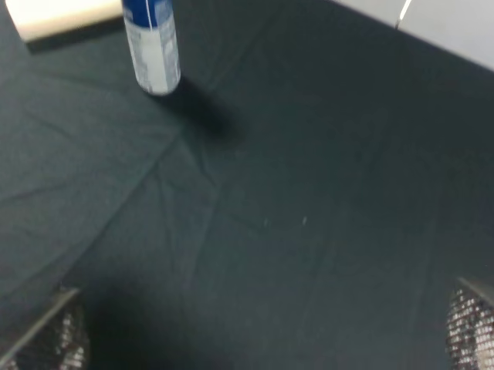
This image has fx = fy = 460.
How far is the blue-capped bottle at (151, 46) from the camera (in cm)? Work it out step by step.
Actual span ≈ 5.1 cm
Endpoints: (130, 49), (177, 43)
Apparent span = √((177 - 130)² + (49 - 43)²) = 47 px
Distance = focal length · actual span / apparent span = 460 · 5.1 / 47 = 49.9 cm
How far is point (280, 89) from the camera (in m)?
0.577
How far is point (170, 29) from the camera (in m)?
0.481
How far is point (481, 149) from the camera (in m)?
0.558
